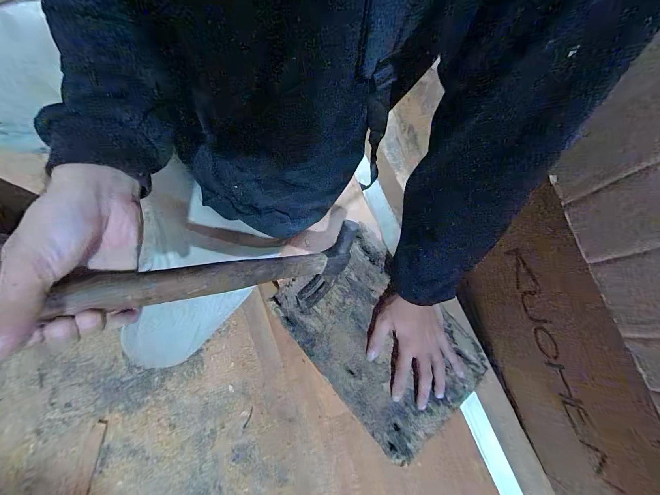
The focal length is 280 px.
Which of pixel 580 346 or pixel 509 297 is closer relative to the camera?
pixel 580 346

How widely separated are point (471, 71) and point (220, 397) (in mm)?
736

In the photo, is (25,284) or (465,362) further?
(465,362)

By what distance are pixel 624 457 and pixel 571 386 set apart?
0.076m

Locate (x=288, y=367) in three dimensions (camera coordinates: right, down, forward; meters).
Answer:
(-0.074, 0.216, 0.506)

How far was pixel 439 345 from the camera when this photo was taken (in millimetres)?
395

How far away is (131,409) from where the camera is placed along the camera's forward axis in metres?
0.635

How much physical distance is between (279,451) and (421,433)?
375 mm

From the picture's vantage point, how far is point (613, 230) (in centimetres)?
25.6

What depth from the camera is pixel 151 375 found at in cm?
64.7

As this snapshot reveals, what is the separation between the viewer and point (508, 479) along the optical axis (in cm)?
48.0

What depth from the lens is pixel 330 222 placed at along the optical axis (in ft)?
1.615

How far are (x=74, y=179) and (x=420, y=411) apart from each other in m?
0.451

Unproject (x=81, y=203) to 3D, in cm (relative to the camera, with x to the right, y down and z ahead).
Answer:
(-17.0, -3.0, 19.3)

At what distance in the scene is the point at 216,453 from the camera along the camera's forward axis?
61.6cm

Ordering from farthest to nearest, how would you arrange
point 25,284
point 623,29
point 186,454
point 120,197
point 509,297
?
point 186,454 > point 509,297 > point 120,197 > point 25,284 > point 623,29

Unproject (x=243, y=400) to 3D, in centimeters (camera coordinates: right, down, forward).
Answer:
(-19.7, 34.6, 64.1)

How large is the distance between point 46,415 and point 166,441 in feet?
0.918

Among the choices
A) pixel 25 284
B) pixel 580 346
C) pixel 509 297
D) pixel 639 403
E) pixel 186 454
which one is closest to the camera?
pixel 25 284

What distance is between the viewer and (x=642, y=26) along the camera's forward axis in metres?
0.141

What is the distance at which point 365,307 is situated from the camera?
42.6cm

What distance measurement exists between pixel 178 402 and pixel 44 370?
327 millimetres

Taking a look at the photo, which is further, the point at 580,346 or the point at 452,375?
the point at 452,375
